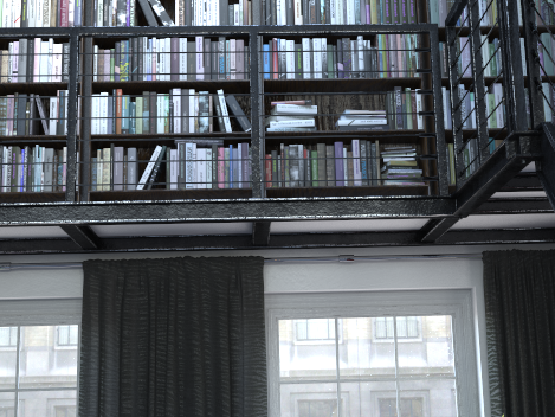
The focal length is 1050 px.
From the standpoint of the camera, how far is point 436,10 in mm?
5619

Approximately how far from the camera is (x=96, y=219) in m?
4.70

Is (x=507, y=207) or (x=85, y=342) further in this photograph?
(x=85, y=342)

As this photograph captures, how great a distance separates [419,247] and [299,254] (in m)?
0.65

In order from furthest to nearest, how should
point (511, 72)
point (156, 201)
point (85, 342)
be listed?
point (85, 342) > point (156, 201) > point (511, 72)

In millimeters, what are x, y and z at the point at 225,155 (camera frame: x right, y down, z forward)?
(-270, -275, 5443)

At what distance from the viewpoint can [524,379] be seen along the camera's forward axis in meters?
5.43

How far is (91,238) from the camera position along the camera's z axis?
5.49 metres

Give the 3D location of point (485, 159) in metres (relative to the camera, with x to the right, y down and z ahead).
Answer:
(0.80, -0.19, 4.03)

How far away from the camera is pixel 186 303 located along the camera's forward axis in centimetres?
547

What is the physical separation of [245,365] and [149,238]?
84 centimetres

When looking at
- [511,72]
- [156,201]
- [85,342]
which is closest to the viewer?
[511,72]

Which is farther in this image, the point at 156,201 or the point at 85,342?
the point at 85,342

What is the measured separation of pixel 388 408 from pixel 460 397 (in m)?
0.39

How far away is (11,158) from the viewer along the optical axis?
17.8 ft

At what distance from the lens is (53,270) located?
5.58 metres

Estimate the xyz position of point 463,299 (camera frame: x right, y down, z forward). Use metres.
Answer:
(1.01, 0.49, 5.74)

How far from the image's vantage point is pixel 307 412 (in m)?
5.62

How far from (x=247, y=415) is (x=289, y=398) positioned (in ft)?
1.18

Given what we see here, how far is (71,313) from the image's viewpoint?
18.6 feet

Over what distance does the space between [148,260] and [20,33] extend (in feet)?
4.48

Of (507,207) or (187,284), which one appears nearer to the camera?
(507,207)

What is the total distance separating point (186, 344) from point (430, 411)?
1351mm
